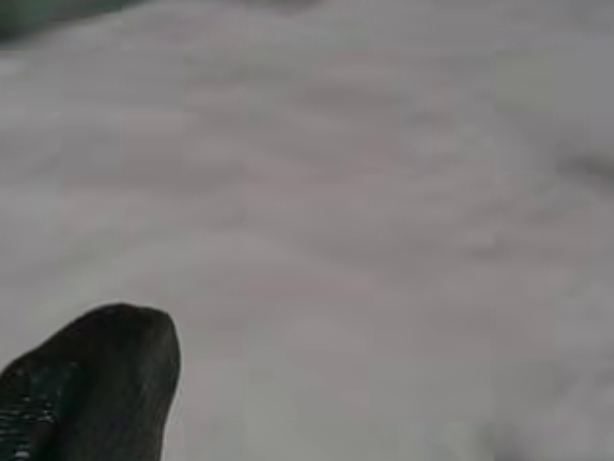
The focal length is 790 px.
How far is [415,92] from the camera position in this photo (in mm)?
766

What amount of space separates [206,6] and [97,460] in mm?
928

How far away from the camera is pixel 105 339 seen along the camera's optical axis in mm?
86

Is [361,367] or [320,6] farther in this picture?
[320,6]

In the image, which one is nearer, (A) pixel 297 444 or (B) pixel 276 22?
(A) pixel 297 444

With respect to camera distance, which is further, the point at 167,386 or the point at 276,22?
the point at 276,22

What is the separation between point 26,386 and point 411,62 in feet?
2.495

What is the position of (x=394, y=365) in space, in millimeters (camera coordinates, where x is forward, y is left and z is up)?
(463, -52, -80)

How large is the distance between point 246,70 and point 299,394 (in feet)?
1.528

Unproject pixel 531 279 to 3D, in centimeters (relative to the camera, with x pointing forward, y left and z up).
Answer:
(50.9, -14.8, -3.3)

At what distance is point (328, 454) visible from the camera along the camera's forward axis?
1.362 feet

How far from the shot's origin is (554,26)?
2.666ft

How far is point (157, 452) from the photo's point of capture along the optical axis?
106mm

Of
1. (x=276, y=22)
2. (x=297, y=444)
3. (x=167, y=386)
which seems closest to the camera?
(x=167, y=386)

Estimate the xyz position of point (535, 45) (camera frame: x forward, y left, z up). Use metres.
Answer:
(0.790, -0.232, 0.188)

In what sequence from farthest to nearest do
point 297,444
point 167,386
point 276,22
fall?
point 276,22 → point 297,444 → point 167,386

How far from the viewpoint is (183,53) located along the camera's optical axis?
88.2cm

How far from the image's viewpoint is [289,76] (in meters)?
0.816

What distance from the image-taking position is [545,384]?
43.1cm

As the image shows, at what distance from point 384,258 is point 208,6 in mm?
520

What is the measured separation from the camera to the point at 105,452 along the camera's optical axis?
0.078 m

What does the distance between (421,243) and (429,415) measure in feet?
0.536

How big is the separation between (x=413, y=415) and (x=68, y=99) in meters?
0.556
